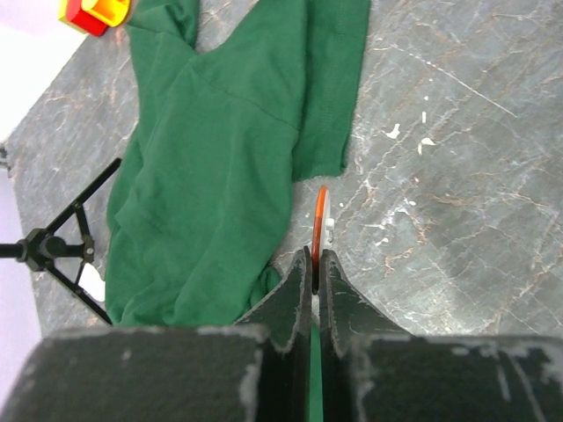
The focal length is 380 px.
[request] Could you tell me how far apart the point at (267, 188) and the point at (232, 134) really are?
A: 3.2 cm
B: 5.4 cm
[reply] B
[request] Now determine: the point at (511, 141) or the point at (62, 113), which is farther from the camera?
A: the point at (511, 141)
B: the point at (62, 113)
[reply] B
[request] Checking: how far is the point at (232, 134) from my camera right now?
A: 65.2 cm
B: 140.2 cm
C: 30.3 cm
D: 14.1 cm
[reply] C
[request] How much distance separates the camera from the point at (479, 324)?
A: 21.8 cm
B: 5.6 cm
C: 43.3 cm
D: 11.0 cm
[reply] A
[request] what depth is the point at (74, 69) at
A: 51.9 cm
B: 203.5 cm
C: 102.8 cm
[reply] A
